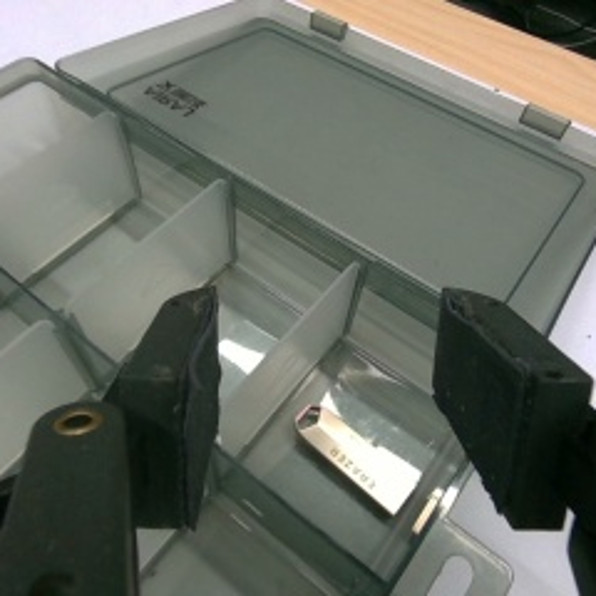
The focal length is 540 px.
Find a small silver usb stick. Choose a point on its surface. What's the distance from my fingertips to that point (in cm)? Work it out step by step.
Where the fingertips would meet: pixel (324, 338), depth ≈ 11.2 cm
Small silver usb stick: pixel (366, 463), depth ≈ 15.3 cm
Forward = object depth - fingertip depth = 15.3 - 11.2 = 4.1 cm
Right of the fingertips ≈ 1.5 cm
Down from the fingertips ≈ 3.8 cm
Total distance = √(forward² + right² + down²) = √(4.1² + 1.5² + 3.8²) = 5.8 cm
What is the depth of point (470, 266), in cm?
19.3
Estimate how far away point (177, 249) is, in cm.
16.0
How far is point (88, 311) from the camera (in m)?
0.142
